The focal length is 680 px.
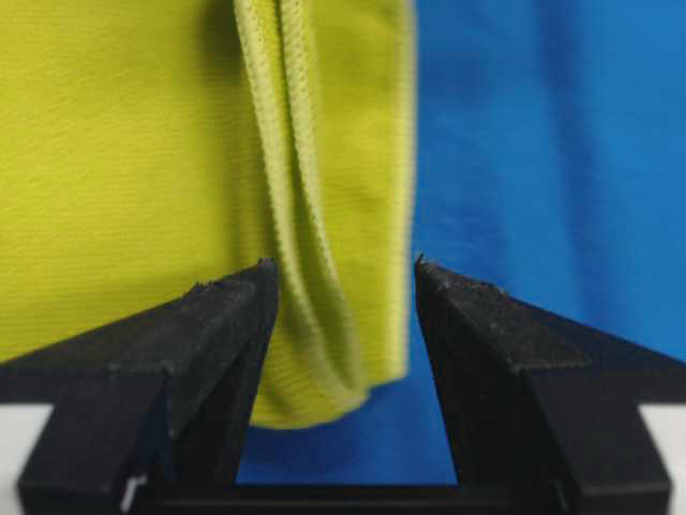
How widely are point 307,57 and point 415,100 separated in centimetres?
3.6

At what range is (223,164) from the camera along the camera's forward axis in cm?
19.6

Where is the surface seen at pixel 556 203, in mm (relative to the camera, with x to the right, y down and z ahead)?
(67, -15, 201)

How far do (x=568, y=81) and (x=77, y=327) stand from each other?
16.2cm

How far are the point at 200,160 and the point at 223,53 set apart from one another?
34 millimetres

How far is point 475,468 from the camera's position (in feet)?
0.382

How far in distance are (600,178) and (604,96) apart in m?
0.027

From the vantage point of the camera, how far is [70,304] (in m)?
0.190

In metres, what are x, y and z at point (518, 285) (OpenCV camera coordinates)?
(0.054, 0.009, 0.197)

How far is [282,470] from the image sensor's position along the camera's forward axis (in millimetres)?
191

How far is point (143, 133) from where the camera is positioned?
0.655 ft

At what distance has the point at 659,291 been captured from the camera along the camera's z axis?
0.640 feet

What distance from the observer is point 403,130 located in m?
0.201

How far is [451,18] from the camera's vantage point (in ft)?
0.703

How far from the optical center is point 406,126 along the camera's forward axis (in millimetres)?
202

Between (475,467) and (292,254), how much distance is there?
0.082m

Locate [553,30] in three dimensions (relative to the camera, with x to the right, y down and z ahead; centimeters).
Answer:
(7.0, -7.0, 21.3)
